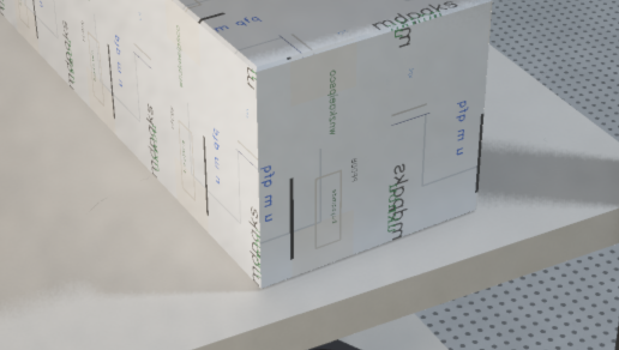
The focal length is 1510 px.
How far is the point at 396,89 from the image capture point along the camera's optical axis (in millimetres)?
372

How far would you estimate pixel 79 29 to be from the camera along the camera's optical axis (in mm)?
442

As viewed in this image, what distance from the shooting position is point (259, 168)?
36.1cm

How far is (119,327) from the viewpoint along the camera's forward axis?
1.210 feet

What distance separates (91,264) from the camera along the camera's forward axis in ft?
1.281

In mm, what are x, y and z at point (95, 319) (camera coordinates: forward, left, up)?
(372, 53, -36)

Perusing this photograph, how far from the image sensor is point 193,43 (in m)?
0.372

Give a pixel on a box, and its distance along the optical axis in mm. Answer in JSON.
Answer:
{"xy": [251, 56], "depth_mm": 350}

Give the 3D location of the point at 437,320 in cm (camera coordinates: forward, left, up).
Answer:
(104.1, -8.8, -10.0)

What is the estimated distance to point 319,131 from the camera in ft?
1.198

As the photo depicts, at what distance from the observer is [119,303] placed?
377mm
